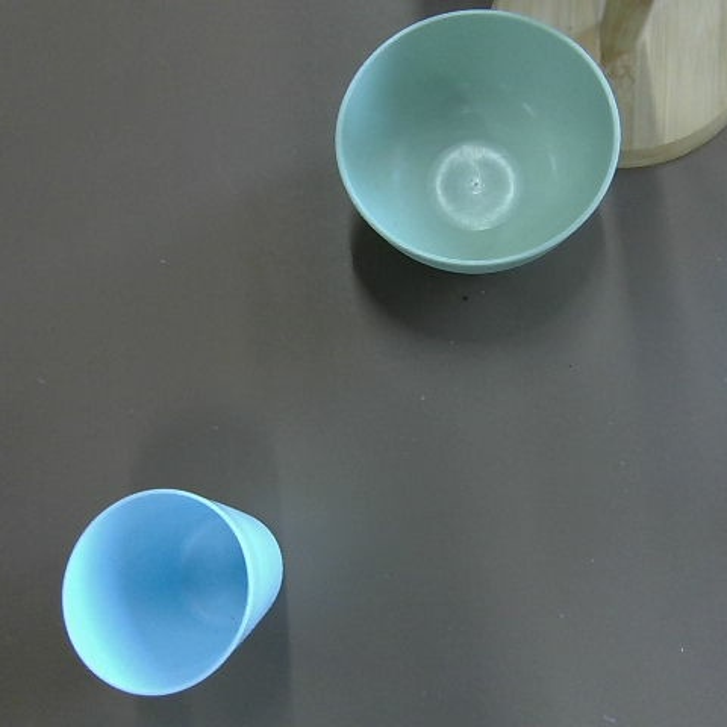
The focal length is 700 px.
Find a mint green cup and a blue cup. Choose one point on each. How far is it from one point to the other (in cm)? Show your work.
Mint green cup: pixel (479, 120), depth ≈ 37.8 cm
Blue cup: pixel (173, 574), depth ≈ 34.8 cm
Offset in the image plane ≈ 28.2 cm
Depth offset = 37.8 − 34.8 = 3.0 cm
Distance = √(offset in the image plane² + depth offset²) = √(28.2² + 3.0²) = 28.4 cm
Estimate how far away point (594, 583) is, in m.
0.339
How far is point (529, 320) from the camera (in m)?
0.369
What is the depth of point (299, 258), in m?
0.385
